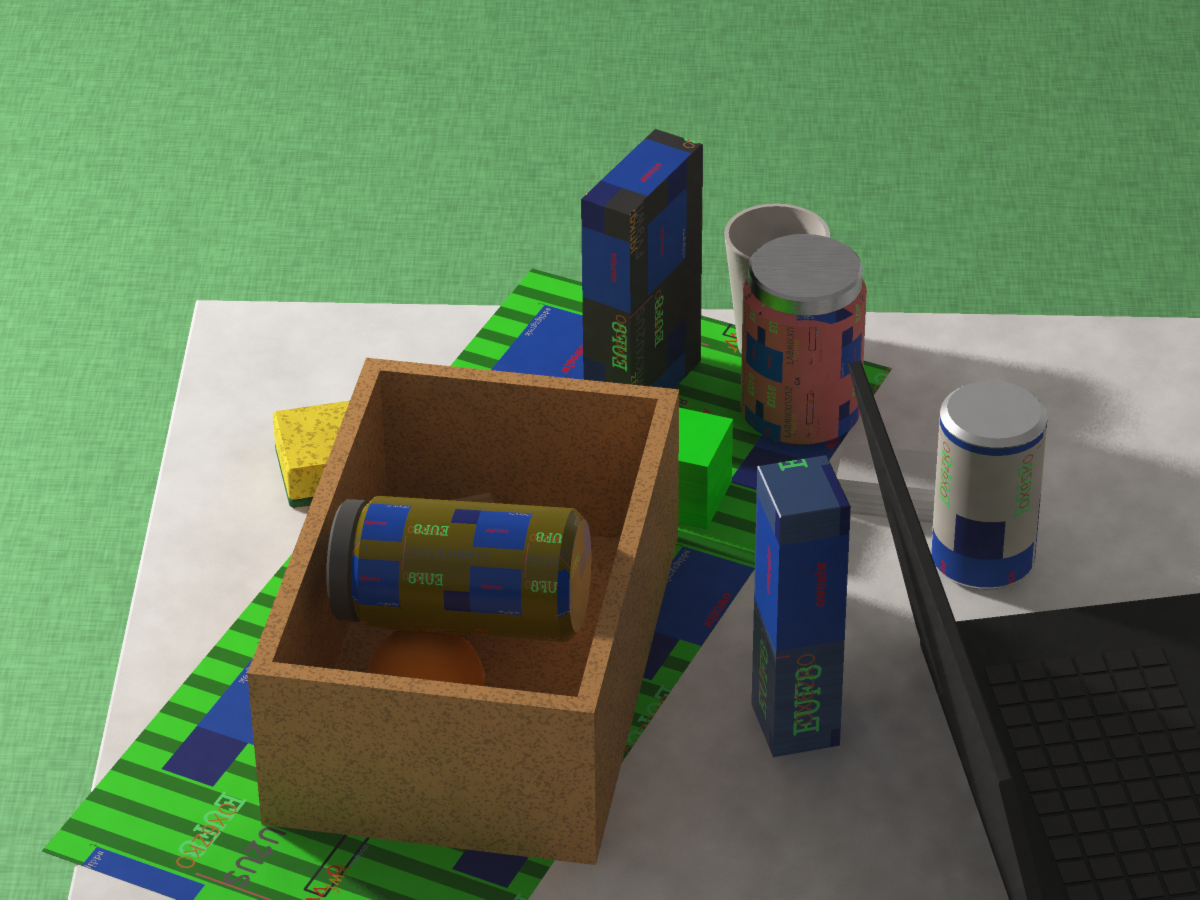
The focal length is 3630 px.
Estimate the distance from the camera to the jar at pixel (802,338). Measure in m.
From where the picture was taken, the jar at pixel (802,338) is about 2.35 m away.
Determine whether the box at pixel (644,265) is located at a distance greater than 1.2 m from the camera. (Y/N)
Y
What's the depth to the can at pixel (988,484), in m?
The distance between the lens and the can at pixel (988,484) is 2.24 m.
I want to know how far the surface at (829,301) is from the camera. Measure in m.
The camera is separated from the surface at (829,301) by 2.34 m.
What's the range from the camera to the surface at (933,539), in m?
The surface at (933,539) has a depth from the camera of 2.30 m.
